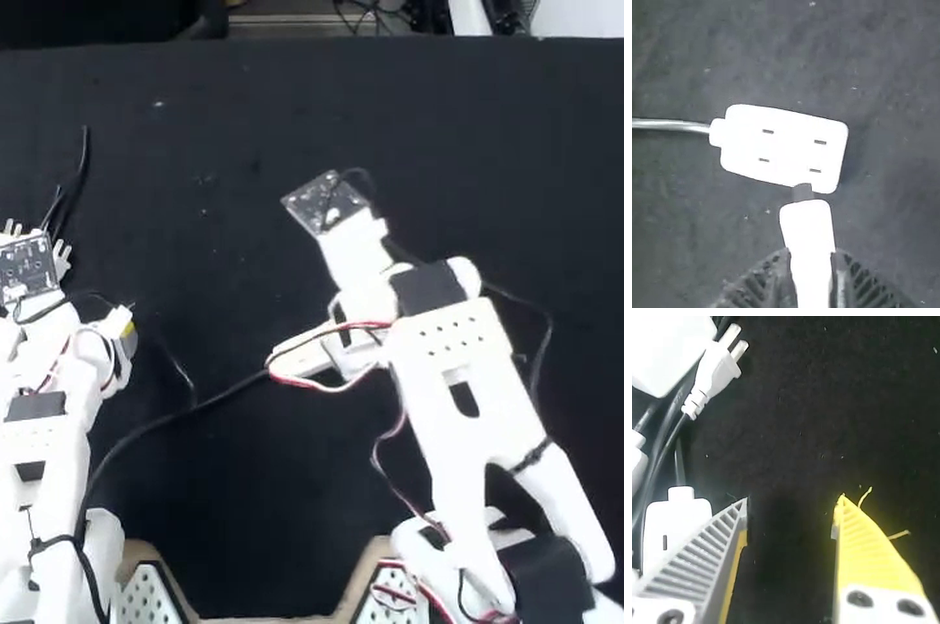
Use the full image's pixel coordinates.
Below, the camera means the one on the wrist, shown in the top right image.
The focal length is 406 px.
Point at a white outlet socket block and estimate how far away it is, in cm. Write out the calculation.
Position in the image: (783, 147)
Edges: (709, 131), (842, 160)
Size in the image = sqrt((842 - 709)**2 + (160 - 131)**2) = 136 px
True size ~ 5.8 cm
Distance = focal length * true size / size in the image = 406 * 5.8 / 136 = 17.3 cm
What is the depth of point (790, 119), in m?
0.166
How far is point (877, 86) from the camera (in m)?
0.179
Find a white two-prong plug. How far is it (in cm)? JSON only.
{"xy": [809, 235], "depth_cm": 12.8}
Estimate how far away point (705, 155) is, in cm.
18.5
